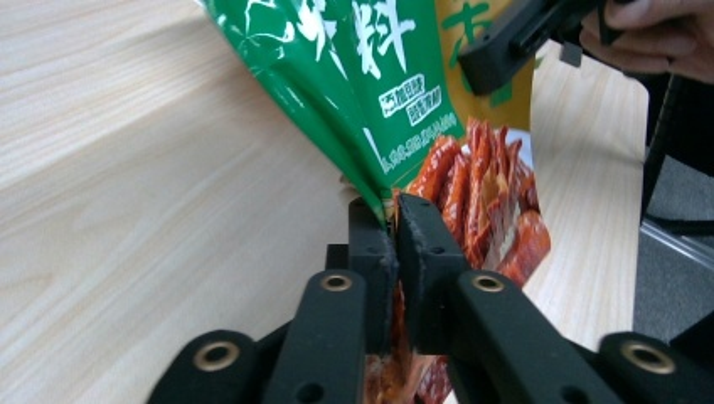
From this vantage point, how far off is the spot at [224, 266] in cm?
16.8 centimeters
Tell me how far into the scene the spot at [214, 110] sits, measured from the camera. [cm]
22.8 centimeters
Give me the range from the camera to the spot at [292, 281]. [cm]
17.0 centimeters
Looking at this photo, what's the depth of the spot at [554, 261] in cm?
20.7 centimeters
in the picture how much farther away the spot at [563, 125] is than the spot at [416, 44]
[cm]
17.0 centimeters
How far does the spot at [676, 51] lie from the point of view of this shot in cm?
20.3 centimeters
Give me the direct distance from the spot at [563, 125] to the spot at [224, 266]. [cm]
27.7 centimeters
